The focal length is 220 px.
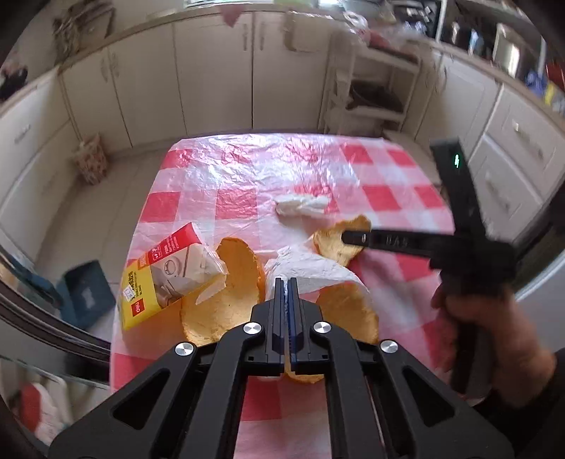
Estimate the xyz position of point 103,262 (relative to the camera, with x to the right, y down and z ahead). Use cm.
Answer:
(-70.9, 13.0, 64.4)

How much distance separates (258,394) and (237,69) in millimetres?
1135

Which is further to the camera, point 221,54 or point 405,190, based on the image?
point 221,54

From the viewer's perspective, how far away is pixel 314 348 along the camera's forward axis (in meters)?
0.072

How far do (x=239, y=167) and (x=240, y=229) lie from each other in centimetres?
12.3

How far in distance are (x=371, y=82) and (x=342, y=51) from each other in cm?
24.7

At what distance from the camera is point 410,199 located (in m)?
0.314

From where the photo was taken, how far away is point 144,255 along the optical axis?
192mm

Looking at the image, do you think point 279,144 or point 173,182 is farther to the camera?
point 279,144

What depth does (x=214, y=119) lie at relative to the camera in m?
1.011

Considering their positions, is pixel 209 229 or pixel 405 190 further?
pixel 405 190

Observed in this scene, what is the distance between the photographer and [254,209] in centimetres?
27.4

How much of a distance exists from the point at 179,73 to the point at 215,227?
0.994m

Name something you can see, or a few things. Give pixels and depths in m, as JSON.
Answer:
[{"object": "large white tissue", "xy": [311, 272], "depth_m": 0.166}, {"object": "checked tablecloth", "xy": [381, 166], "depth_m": 0.363}]

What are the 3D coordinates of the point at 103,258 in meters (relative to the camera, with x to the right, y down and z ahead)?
(-0.716, 0.116, 0.655)

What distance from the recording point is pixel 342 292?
17.3 cm

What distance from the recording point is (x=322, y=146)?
38.1cm

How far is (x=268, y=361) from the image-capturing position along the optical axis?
0.216 feet
